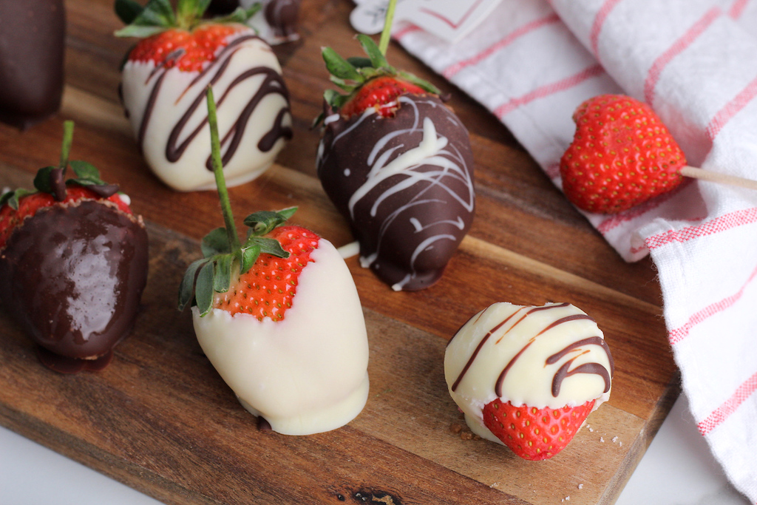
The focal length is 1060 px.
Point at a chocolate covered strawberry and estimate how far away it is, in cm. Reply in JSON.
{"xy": [279, 320], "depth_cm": 24.2}
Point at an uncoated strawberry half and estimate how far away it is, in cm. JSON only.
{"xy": [619, 155], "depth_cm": 27.7}
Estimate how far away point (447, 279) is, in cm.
28.2
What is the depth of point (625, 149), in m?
0.277
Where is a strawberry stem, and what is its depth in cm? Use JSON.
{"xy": [219, 174], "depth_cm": 24.9}
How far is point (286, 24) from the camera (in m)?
0.335
